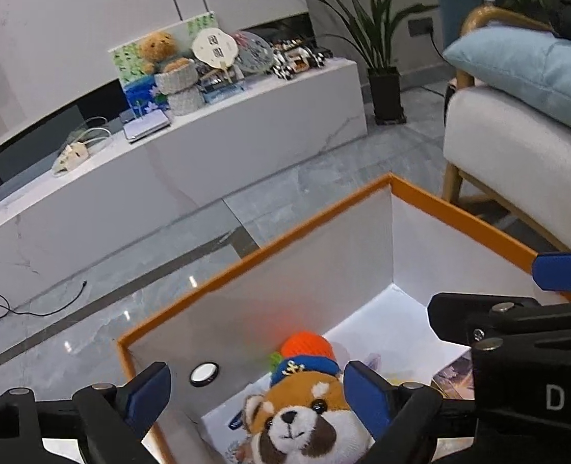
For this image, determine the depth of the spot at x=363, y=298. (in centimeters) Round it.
roughly 31 cm
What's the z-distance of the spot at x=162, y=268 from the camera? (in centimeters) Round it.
roughly 108 cm
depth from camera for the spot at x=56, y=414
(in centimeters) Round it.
roughly 7 cm
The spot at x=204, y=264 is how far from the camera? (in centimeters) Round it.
roughly 105 cm
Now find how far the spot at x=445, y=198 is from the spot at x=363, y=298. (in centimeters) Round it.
roughly 64 cm
